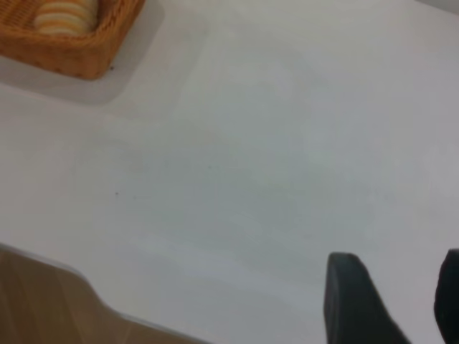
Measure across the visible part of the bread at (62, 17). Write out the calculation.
Physical size ~ 6.7 cm
Edge pixels: (36, 17), (96, 17)
Size in pixels = 96 - 36 = 60 px
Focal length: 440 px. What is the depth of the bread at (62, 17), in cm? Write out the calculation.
Depth = focal length * physical size / size in pixels = 440 * 6.7 / 60 = 49.1 cm
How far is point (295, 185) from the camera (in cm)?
48.9
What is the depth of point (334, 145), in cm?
52.7
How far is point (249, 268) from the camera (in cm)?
43.3
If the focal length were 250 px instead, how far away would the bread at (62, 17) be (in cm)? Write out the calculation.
Depth = focal length * physical size / size in pixels = 250 * 6.7 / 60 = 27.9 cm
